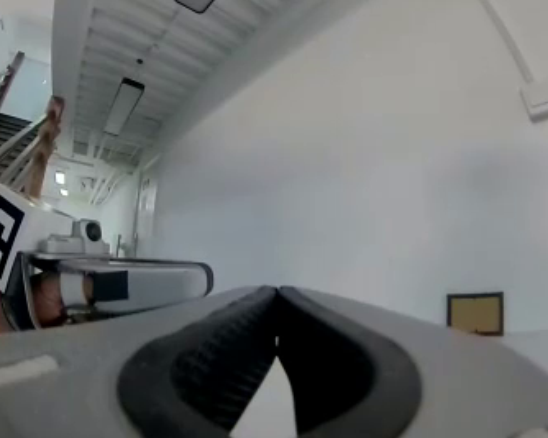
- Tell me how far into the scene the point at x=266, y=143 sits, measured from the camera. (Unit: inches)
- 53.2 inches
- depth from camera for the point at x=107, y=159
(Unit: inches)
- 156.3 inches
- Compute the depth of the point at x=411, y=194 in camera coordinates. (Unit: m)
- 0.756 meters
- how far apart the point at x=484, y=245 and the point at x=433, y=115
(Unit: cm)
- 44.2 centimeters
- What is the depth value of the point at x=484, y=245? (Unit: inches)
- 23.0 inches
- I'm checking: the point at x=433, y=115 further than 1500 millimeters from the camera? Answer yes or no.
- No
